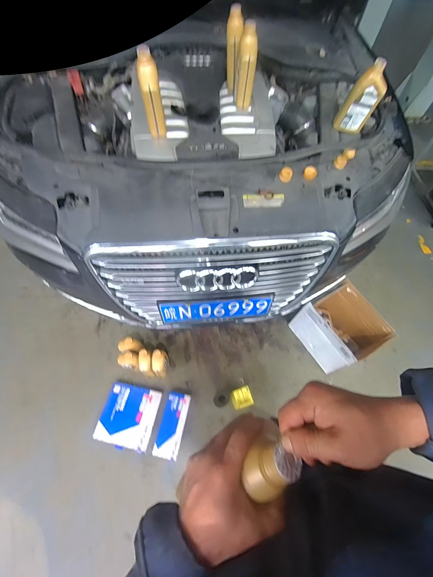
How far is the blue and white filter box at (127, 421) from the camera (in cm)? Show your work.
Edges: (136, 385), (118, 447)
Real span ≈ 32.3 cm
Span in the image = √((136 - 118)² + (447 - 385)²) = 65 px
Focal length ≈ 260 px
Distance from the camera = focal length × real span / span in the image = 260 × 32.3 / 65 = 129.2 cm
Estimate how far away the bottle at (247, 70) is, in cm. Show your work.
Edges: (252, 20), (241, 109)
Real span ≈ 31.9 cm
Span in the image = √((252 - 241)² + (109 - 20)²) = 90 px
Distance from the camera = focal length × real span / span in the image = 260 × 31.9 / 90 = 92.2 cm
